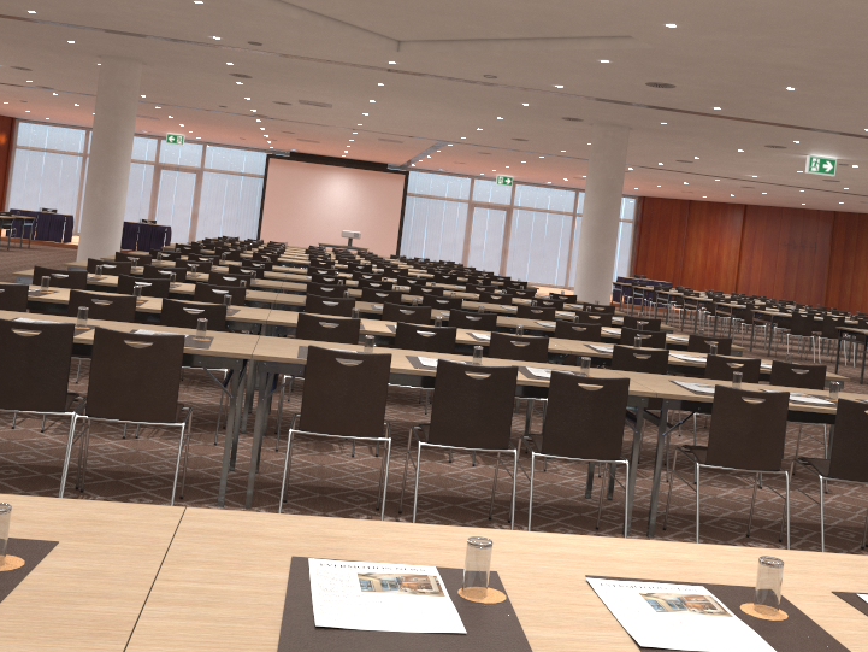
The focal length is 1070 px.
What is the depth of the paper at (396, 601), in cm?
217.5
